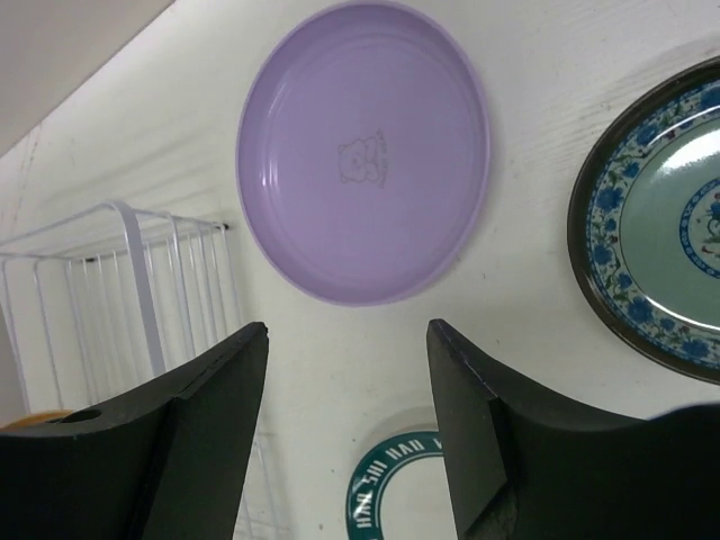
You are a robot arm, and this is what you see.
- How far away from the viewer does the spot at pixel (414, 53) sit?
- About 28.8 cm.
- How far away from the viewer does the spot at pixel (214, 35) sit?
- About 37.4 cm.
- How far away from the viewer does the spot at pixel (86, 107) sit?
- About 48.1 cm.
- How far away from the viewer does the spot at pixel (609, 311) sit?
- About 22.9 cm.
